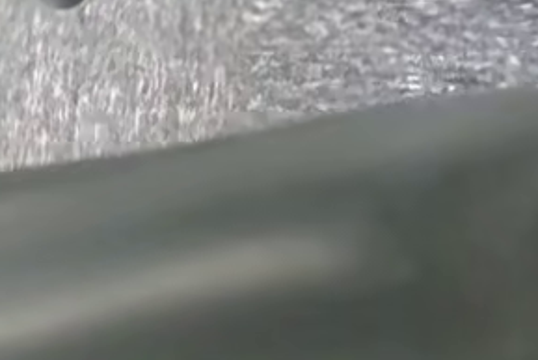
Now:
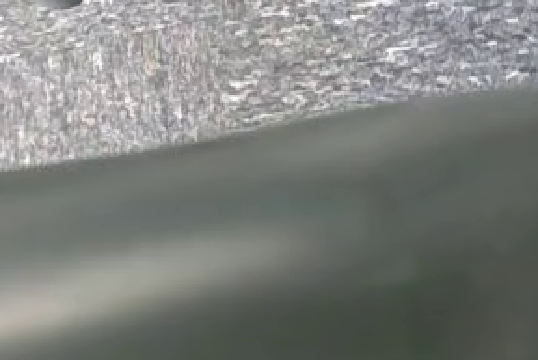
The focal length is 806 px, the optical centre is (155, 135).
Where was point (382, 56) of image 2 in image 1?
[412, 2]
